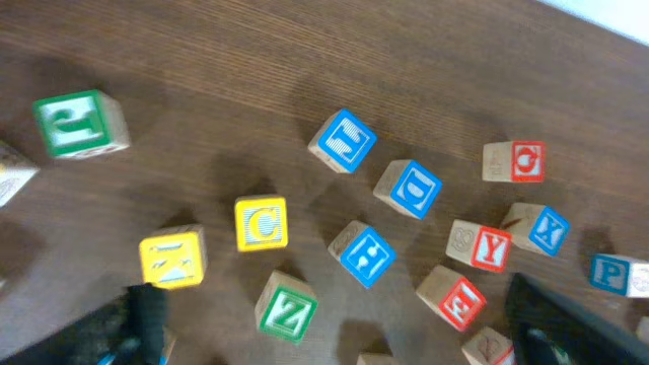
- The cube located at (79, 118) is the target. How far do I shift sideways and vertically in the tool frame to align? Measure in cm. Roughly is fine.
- left: 13 centimetres / up: 3 centimetres
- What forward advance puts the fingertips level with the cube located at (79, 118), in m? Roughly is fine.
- 0.10 metres
